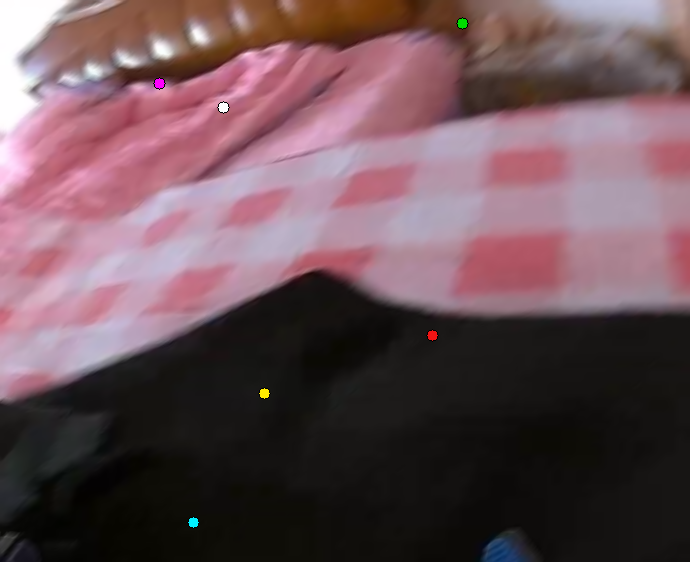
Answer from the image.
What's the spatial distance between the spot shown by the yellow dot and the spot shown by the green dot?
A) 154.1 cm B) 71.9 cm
A
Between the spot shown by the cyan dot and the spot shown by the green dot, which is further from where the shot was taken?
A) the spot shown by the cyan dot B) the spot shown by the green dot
B
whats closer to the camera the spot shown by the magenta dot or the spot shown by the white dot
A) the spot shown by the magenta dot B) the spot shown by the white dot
B
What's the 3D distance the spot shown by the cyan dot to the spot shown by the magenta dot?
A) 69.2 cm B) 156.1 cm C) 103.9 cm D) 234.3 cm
B
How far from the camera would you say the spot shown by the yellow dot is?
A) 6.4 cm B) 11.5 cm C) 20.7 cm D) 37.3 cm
C
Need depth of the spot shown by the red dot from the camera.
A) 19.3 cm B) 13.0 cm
A
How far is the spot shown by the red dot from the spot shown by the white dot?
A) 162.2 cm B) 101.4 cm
B
